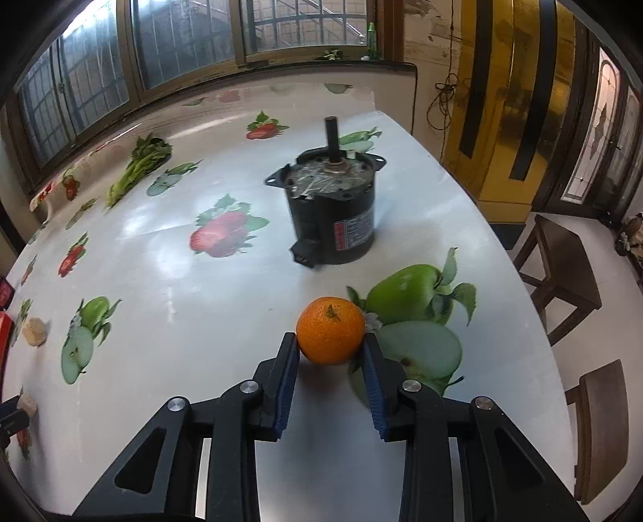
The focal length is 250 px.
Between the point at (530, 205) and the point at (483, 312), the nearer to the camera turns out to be the point at (483, 312).
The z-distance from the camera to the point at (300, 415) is one hundred ten millimetres.
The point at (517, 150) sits seven hundred twenty-six millimetres from the camera.
